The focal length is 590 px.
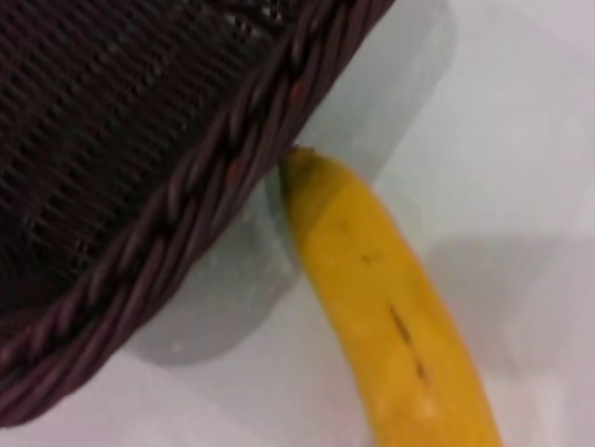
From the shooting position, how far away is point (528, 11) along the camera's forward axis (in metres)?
0.25

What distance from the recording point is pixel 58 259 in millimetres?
208

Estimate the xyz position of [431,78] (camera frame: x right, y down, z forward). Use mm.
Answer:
(54, -58, 240)

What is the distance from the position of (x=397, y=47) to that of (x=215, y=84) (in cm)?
7.6

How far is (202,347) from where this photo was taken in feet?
0.70

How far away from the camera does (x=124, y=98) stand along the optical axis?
228 mm

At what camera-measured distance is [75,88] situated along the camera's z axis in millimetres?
228

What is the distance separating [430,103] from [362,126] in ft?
0.10

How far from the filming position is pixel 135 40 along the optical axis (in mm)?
234

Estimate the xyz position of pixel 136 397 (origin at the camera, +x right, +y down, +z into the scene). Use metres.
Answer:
(-0.056, 0.061, 0.209)

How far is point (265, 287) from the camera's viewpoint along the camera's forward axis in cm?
22.2

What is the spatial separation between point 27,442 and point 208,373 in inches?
2.52

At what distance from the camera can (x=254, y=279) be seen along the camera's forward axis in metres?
0.22

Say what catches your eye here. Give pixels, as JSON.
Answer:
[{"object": "banana", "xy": [394, 312]}]

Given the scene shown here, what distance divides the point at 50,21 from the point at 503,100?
18.1cm
